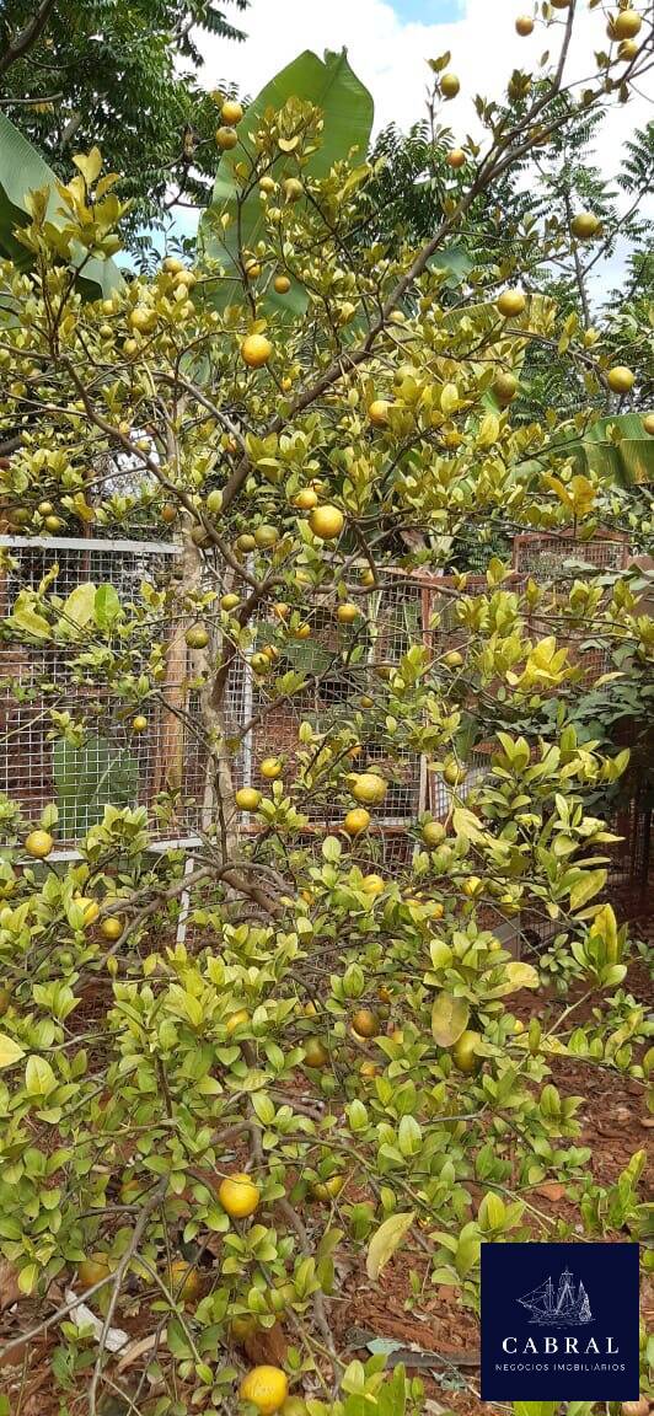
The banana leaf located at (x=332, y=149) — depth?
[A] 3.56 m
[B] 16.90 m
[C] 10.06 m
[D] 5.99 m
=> [A]
